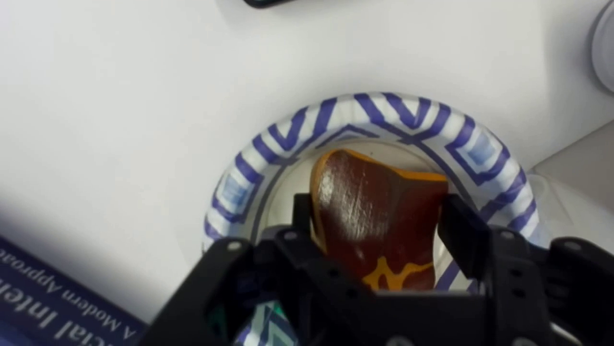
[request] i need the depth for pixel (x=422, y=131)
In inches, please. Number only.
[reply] 5.7
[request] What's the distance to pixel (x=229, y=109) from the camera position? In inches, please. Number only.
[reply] 6.6
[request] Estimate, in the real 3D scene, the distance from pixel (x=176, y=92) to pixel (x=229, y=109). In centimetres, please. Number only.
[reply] 2.5
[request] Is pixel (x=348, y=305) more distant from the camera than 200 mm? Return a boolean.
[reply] false
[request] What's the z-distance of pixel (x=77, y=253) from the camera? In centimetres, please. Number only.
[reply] 19.3
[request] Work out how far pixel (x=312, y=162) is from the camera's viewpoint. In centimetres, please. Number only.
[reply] 18.3
